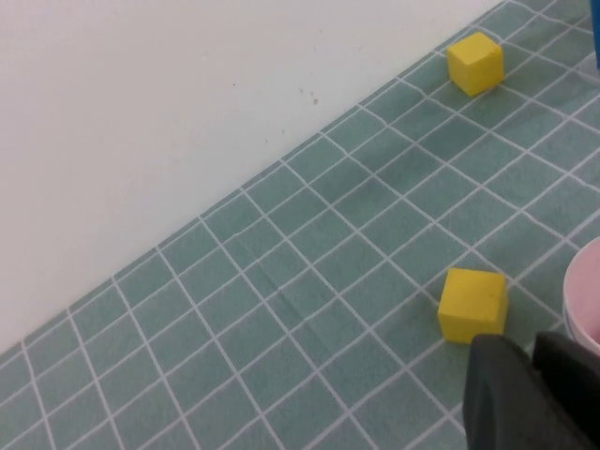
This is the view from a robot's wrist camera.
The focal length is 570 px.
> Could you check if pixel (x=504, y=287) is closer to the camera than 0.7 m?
yes
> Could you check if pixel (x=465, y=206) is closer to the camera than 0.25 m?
no
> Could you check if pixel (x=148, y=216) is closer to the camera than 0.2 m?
no
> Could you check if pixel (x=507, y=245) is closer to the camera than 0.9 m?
yes
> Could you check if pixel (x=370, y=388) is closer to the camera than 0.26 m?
no
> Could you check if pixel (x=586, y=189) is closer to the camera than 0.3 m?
no
